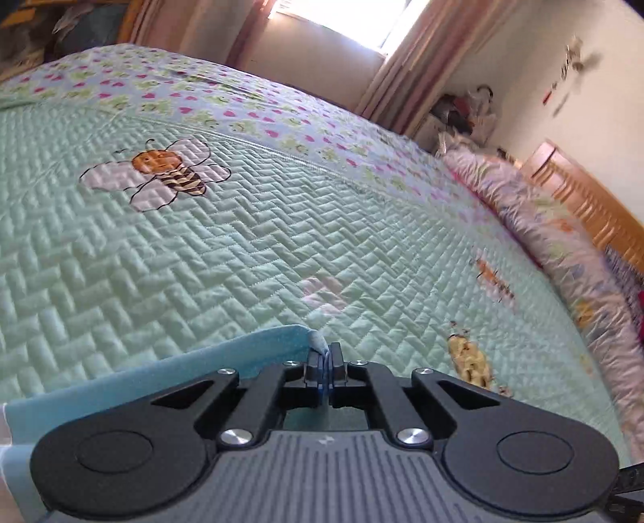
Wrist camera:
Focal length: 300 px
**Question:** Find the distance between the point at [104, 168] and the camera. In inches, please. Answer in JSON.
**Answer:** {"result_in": 9.8}

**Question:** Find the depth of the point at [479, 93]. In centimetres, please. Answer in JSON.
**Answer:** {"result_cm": 178.1}

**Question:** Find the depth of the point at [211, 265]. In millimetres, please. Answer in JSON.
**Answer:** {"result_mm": 238}

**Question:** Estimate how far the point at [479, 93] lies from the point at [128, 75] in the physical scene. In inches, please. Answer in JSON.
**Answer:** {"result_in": 91.3}

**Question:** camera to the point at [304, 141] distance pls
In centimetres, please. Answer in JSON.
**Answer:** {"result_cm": 57.6}

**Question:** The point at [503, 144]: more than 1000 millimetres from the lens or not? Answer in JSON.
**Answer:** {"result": true}

